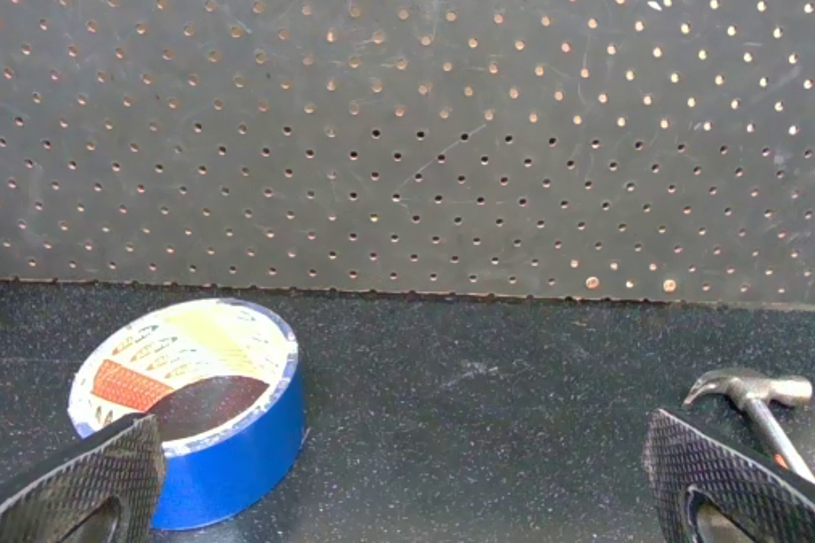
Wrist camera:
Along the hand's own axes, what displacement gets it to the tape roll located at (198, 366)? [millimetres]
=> Left 109 millimetres; down 104 millimetres; forward 137 millimetres
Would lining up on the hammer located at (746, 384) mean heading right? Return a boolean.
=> True
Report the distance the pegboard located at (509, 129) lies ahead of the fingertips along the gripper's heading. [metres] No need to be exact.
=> Around 0.23 metres
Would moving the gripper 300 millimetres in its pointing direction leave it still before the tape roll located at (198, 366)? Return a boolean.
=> False
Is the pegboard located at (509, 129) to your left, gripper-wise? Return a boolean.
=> False
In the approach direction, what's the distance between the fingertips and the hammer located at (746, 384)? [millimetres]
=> Around 139 millimetres
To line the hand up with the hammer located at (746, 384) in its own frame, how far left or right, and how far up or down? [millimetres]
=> Right 175 millimetres; down 113 millimetres
